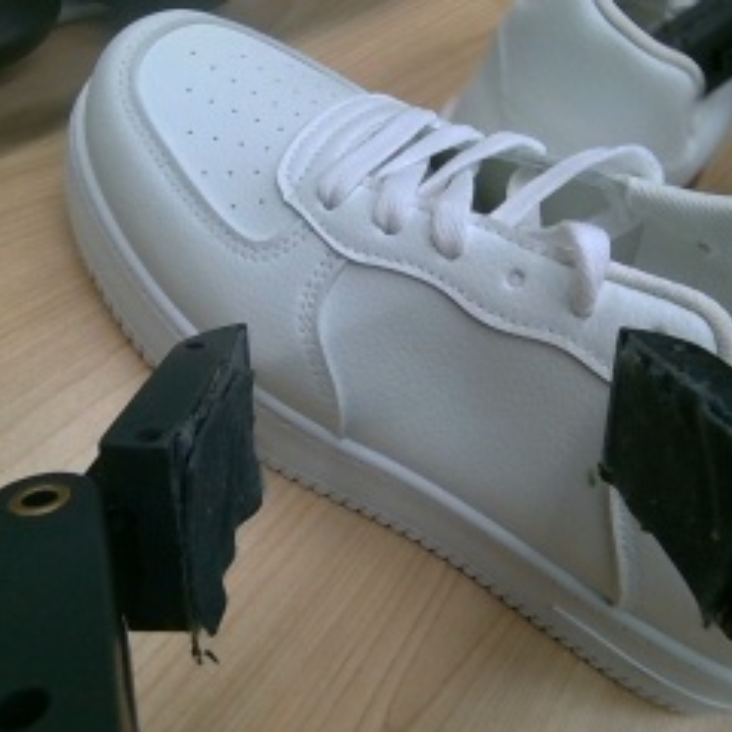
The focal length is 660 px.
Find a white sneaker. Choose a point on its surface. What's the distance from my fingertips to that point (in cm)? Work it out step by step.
Where the fingertips would meet: pixel (425, 377), depth ≈ 11.2 cm
White sneaker: pixel (272, 208), depth ≈ 16.5 cm
Ahead = object depth - fingertip depth = 16.5 - 11.2 = 5.3 cm
Right of the fingertips ≈ -3.3 cm
Down from the fingertips ≈ -4.1 cm
Total distance = √(ahead² + right² + down²) = √(5.3² + (-3.3)² + (-4.1)²) = 7.5 cm
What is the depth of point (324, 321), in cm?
16.1
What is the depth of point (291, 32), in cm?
29.8
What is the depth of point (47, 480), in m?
0.07
